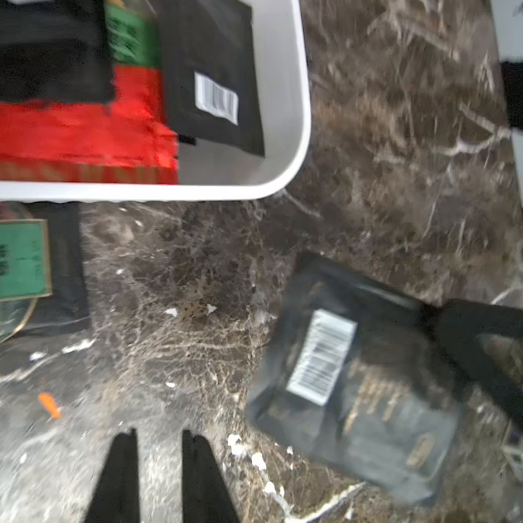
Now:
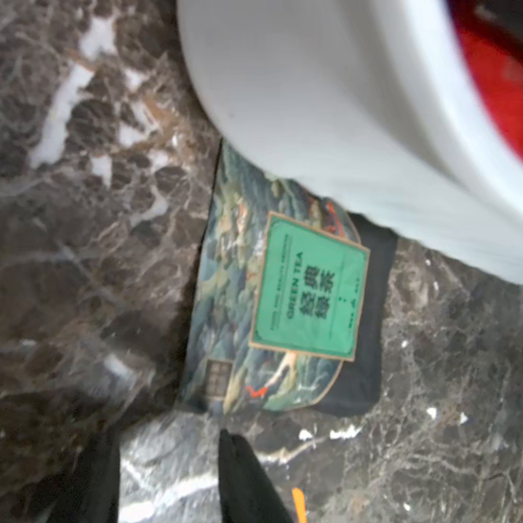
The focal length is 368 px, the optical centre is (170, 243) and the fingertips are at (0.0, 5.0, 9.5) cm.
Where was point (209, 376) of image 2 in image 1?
out of view
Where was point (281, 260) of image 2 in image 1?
out of view
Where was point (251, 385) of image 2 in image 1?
out of view
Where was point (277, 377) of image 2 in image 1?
out of view
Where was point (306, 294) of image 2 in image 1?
out of view
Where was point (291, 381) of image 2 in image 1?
out of view
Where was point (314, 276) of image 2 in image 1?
out of view
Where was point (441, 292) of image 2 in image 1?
[146, 226]
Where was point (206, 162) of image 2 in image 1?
out of view
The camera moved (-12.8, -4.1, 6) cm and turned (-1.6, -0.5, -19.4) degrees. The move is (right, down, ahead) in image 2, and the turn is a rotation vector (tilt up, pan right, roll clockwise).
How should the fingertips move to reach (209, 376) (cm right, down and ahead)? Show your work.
In image 1: out of view, so can't triangulate
Depth ≈ 10.2 cm
Right of the camera ≈ 1.1 cm
Down from the camera ≈ 3.4 cm
Offset = (right, down, depth) - fingertips = (1.1, 3.4, 10.2) - (0.0, 5.0, 9.5) = (1.1, -1.6, 0.7) cm
Would the fingertips close on that exact spot? maybe
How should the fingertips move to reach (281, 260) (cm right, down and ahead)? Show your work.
In image 1: out of view, so can't triangulate
Depth ≈ 11.2 cm
Right of the camera = (x - centre x) · depth / focal length = (281 - 170) · 11.2 / 368 = 3.4 cm
Down from the camera = (y - centre y) · depth / focal length = (260 - 243) · 11.2 / 368 = 0.5 cm
Offset = (right, down, depth) - fingertips = (3.4, 0.5, 11.2) - (0.0, 5.0, 9.5) = (3.4, -4.5, 1.7) cm
Would the fingertips close on that exact spot? no
